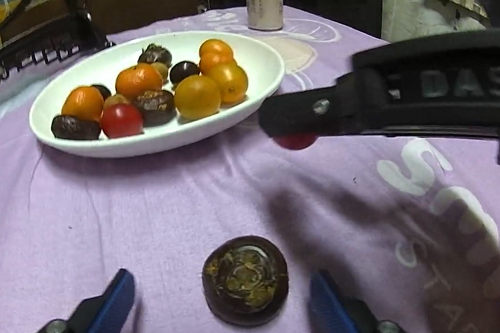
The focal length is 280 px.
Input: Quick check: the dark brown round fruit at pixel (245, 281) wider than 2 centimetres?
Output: yes
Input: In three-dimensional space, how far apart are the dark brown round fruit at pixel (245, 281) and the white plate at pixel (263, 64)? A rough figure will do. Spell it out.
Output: twenty-three centimetres
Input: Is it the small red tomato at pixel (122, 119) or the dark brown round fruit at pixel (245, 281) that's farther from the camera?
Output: the small red tomato
